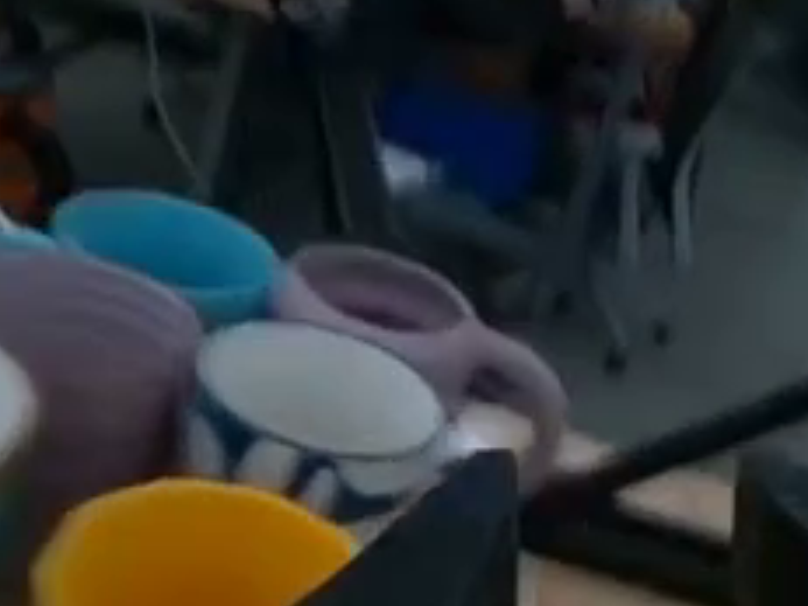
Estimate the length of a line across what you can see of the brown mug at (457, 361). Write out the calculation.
True span ≈ 13.6 cm
Endpoints: (298, 256), (564, 432)
Apparent span = √((564 - 298)² + (432 - 256)²) = 319 px
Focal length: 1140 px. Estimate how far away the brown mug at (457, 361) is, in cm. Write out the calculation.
Depth = focal length · true span / apparent span = 1140 · 13.6 / 319 = 48.6 cm
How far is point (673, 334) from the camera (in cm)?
353.2
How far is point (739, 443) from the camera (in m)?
0.755
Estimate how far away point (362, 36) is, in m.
0.521
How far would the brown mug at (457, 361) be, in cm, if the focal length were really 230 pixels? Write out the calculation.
Depth = focal length · true span / apparent span = 230 · 13.6 / 319 = 9.8 cm
